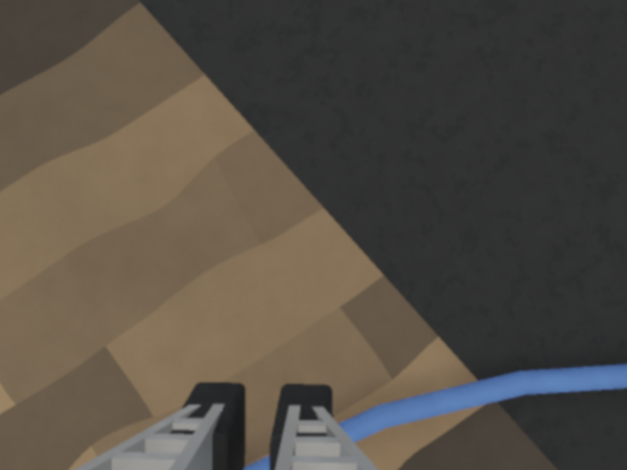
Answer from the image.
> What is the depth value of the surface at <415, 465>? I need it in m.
Around 0.17 m.
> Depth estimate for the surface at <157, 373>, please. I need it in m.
Around 0.17 m.
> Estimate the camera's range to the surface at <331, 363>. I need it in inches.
Around 7 in.
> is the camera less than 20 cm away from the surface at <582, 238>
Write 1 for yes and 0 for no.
1
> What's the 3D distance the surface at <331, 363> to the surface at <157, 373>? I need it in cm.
Around 4 cm.
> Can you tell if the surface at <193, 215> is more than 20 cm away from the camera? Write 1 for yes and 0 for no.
0
